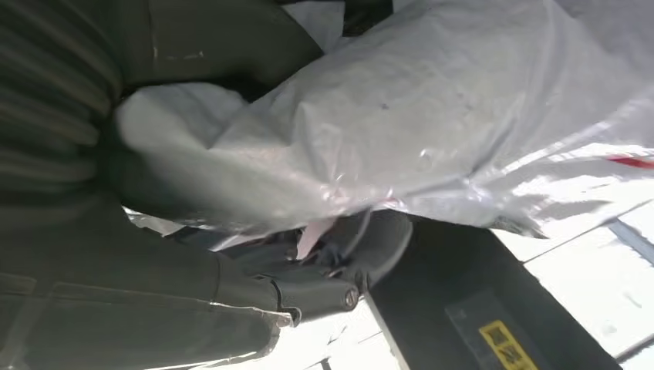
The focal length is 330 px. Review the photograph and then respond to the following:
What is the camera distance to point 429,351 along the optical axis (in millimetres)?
263

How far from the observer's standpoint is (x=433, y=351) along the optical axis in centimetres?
26.2
